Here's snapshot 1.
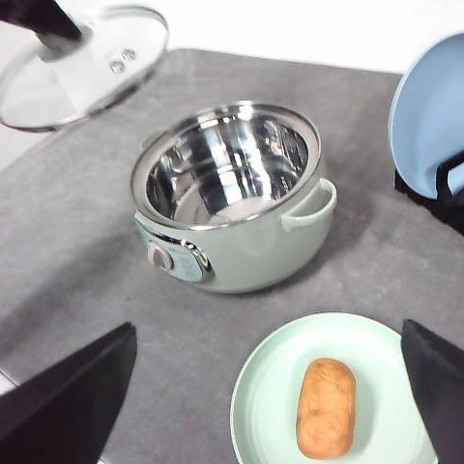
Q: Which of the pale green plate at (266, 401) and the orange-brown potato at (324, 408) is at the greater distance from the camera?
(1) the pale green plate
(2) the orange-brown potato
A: (1) the pale green plate
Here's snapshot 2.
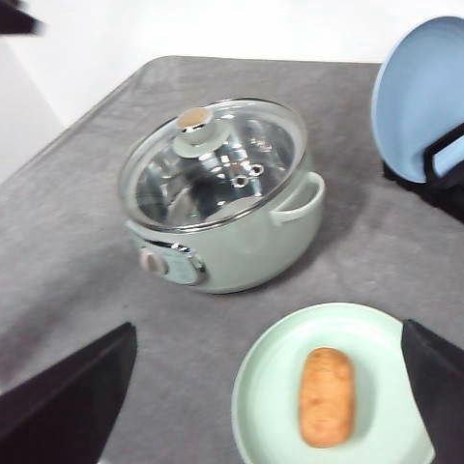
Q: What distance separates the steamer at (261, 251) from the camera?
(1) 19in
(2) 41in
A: (1) 19in
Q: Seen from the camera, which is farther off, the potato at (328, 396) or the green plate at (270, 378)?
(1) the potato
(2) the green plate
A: (2) the green plate
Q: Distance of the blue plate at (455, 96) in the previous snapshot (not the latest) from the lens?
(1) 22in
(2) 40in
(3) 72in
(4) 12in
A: (1) 22in
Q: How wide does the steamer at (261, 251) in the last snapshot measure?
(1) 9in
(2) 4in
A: (1) 9in
